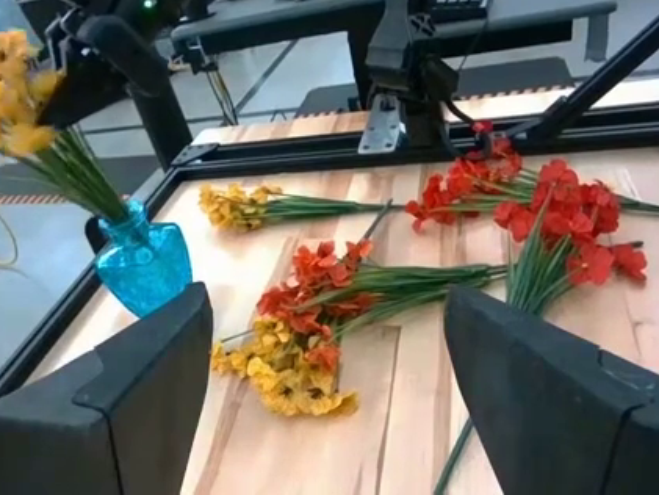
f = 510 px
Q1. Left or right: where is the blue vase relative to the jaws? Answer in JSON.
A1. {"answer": "left"}

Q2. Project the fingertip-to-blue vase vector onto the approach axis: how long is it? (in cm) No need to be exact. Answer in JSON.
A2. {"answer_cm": 33}

